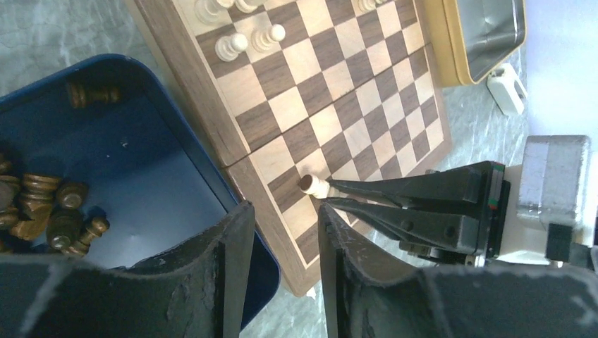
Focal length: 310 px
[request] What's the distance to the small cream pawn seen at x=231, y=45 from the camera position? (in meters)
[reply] 0.194
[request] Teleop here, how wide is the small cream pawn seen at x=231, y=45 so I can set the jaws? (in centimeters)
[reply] 1.4
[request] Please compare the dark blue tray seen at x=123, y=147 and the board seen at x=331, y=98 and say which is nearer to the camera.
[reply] dark blue tray
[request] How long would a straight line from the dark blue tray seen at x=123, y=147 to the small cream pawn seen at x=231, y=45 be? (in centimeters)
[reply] 9.9
